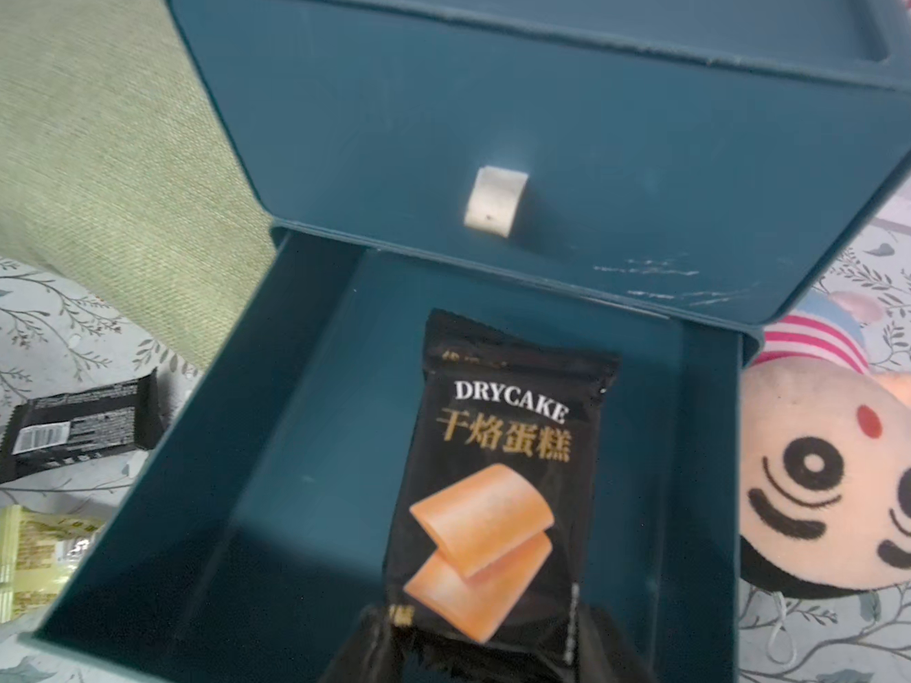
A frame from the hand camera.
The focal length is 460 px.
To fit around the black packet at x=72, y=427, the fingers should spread 4.3 cm.
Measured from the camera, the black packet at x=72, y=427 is 28.2 cm away.
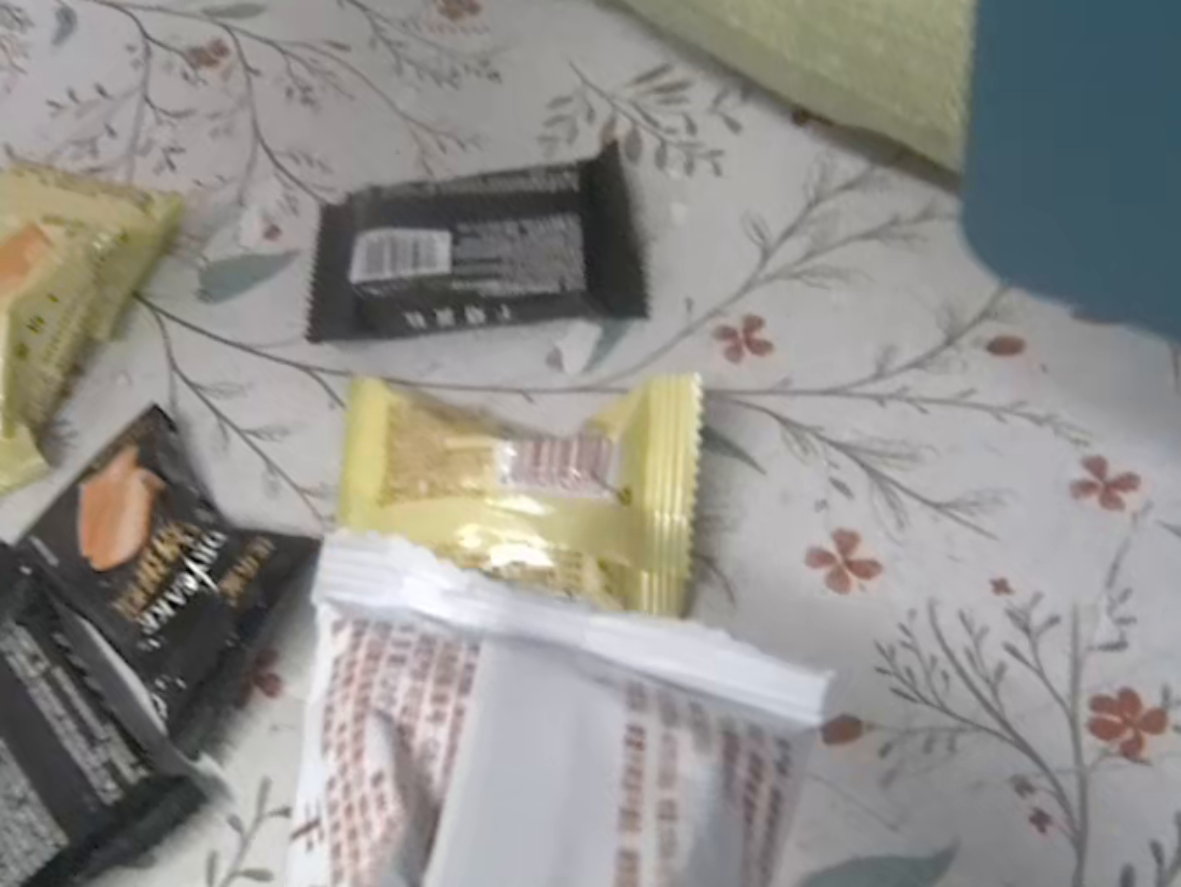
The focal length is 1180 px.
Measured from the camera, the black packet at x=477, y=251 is 30.7 cm away.
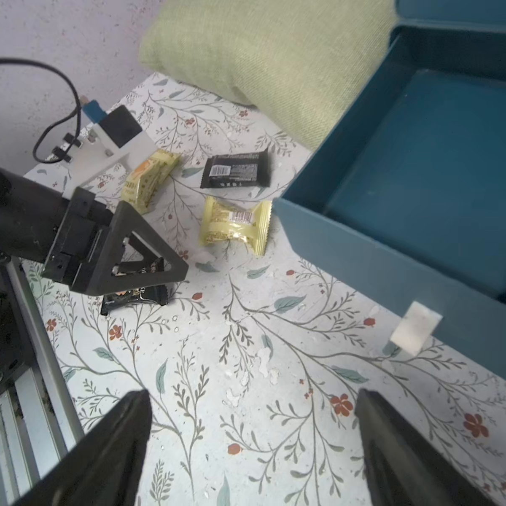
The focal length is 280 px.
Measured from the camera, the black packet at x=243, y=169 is 35.3 cm away.
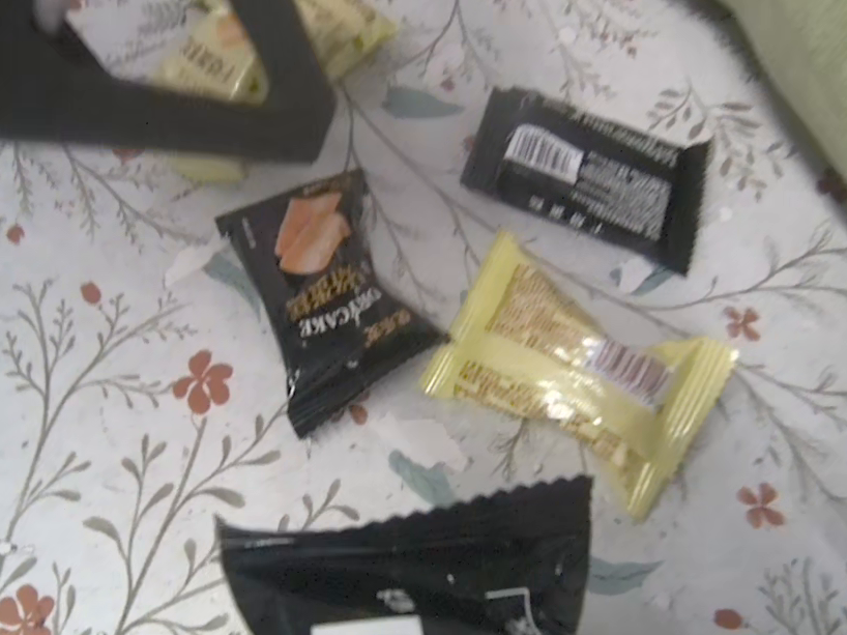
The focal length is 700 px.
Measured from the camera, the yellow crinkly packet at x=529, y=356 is 20.6 cm away.
